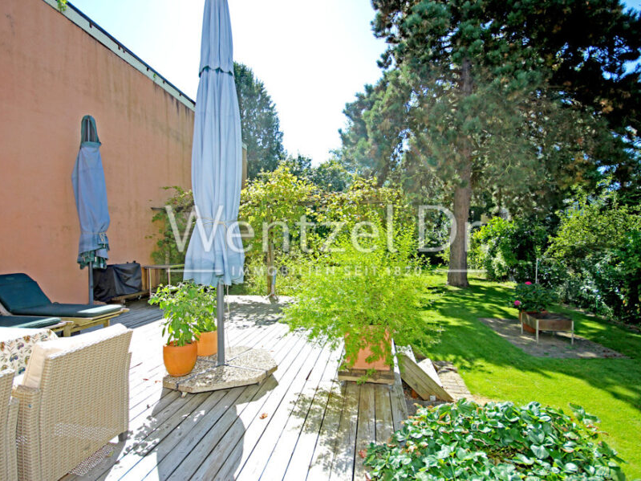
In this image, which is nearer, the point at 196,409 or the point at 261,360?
the point at 196,409

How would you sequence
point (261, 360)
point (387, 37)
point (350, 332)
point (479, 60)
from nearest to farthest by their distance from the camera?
point (350, 332) < point (261, 360) < point (479, 60) < point (387, 37)

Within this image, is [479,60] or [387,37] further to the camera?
[387,37]

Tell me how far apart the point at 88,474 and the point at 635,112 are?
12305mm

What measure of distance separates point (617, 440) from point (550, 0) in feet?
32.2

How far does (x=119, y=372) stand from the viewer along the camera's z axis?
2226mm

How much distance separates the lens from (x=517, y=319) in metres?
7.02

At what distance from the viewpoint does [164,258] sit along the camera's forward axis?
843 centimetres

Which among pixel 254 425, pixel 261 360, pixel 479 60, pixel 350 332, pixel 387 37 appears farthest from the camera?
pixel 387 37

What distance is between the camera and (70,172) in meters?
5.96

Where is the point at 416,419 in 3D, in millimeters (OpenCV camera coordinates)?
(416, 772, 1530)

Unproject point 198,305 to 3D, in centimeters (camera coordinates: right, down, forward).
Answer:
(-107, 57, 315)

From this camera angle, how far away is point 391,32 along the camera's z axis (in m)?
11.0

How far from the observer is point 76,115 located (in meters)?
6.21

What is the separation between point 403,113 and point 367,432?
32.3ft

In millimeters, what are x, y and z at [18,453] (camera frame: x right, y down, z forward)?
(-1408, 993, 1693)

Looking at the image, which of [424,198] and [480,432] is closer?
[480,432]

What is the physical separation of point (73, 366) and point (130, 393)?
120 centimetres

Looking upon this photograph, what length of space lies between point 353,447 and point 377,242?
5.23ft

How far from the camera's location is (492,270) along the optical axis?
1232 centimetres

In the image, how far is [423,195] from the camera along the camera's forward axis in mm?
10559

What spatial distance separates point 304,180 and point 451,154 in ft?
14.0

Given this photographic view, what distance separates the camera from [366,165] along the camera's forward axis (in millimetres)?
12144
